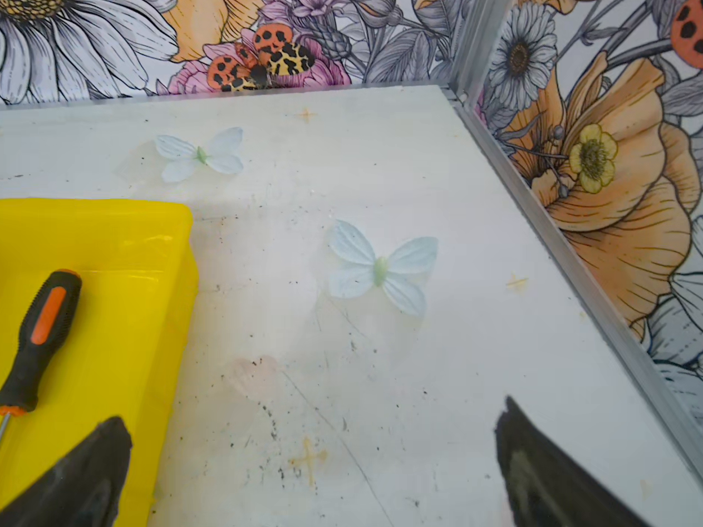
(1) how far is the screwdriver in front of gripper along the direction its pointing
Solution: About 0.153 metres.
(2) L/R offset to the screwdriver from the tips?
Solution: Left 0.192 metres.
